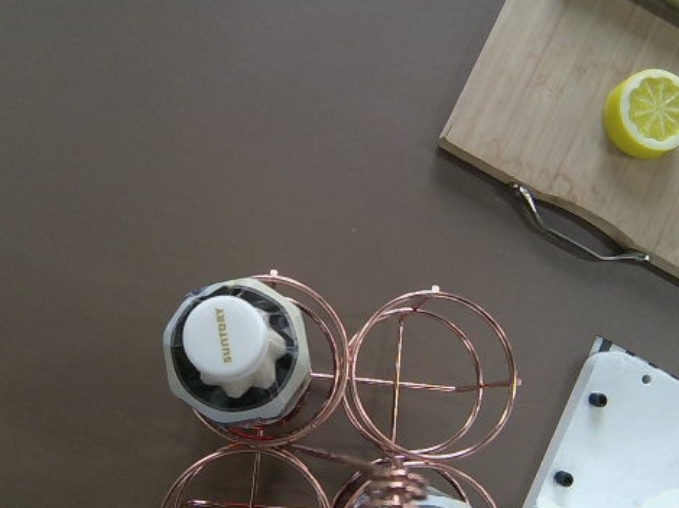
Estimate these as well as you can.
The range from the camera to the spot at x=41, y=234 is 43 centimetres.
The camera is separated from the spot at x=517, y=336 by 48 centimetres.
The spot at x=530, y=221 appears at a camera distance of 49 centimetres.
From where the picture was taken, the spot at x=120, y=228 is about 44 centimetres away.
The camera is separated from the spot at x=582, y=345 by 49 centimetres.
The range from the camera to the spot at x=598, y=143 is 49 centimetres.
